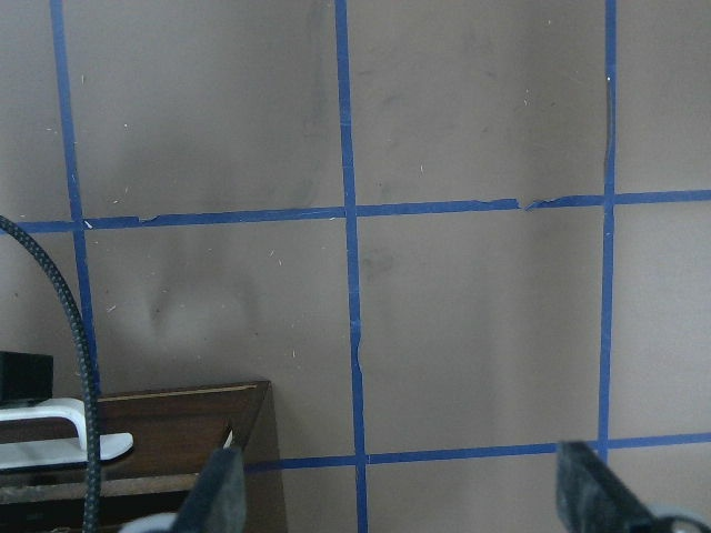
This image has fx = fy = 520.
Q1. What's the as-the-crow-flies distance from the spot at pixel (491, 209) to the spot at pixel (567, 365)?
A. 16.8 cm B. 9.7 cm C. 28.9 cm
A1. A

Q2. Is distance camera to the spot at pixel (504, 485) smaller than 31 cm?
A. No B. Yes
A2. A

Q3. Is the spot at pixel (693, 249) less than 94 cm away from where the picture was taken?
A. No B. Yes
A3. B

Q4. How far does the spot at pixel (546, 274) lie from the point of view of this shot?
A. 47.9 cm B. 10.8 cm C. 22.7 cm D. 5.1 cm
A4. A

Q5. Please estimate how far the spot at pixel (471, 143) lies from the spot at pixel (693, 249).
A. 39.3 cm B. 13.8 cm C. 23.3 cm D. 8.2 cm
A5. C

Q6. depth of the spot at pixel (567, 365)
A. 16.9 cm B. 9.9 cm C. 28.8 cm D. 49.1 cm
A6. D

